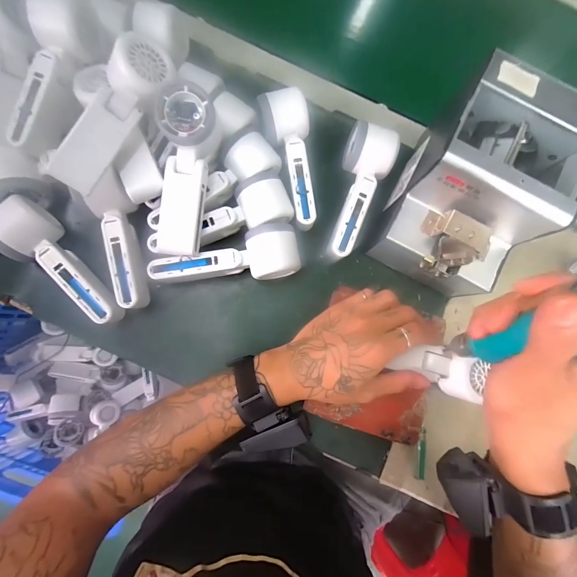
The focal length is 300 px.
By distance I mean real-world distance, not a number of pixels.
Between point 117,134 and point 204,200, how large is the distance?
10.0 cm

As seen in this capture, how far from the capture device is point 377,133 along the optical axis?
1.135ft

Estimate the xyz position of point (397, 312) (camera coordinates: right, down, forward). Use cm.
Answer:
(10.7, 2.3, 29.8)

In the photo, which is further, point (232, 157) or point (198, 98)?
point (232, 157)

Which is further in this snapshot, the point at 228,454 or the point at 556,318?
the point at 228,454

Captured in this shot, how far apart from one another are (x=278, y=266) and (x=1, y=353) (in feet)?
2.410

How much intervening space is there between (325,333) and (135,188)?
0.245 meters

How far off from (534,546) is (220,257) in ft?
1.197

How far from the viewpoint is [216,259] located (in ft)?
1.099

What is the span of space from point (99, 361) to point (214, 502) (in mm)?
508

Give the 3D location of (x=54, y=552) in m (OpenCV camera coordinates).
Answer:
(-0.175, 0.198, 0.226)

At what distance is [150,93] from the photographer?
30.7 centimetres

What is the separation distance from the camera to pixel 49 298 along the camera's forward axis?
1.154 feet

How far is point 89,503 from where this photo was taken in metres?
0.261

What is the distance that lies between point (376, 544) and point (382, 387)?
0.807 meters

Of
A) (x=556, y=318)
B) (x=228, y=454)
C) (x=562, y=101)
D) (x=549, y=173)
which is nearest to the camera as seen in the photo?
(x=556, y=318)

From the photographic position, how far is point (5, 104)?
1.043ft

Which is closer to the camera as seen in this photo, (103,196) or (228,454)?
(103,196)

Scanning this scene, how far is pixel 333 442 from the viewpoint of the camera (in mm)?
356

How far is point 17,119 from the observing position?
0.308 metres

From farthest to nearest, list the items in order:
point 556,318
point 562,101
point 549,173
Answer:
point 549,173
point 562,101
point 556,318

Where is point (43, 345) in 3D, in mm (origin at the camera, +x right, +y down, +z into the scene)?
(-569, 131, 702)

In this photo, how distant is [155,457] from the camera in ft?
0.902
